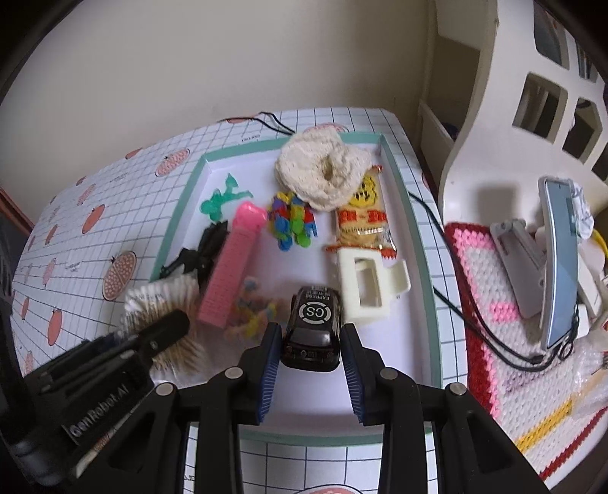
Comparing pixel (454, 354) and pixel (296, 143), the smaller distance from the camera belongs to pixel (454, 354).
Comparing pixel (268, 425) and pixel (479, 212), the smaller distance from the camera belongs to pixel (268, 425).
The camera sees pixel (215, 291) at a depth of 158 mm.
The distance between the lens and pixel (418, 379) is 134 mm.
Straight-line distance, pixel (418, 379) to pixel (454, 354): 39 mm.
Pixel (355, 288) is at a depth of 142 mm.
